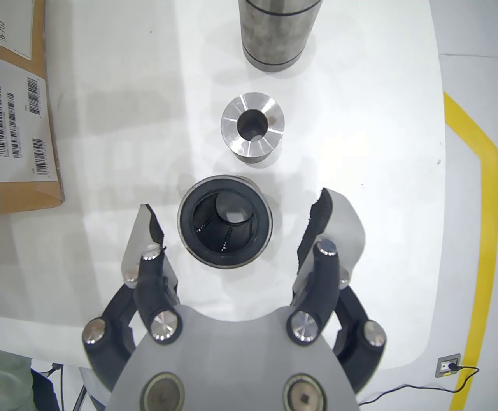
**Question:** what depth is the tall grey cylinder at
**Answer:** 4.3in

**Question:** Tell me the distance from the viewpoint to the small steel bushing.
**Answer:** 4.4in

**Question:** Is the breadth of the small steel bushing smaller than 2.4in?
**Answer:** Yes

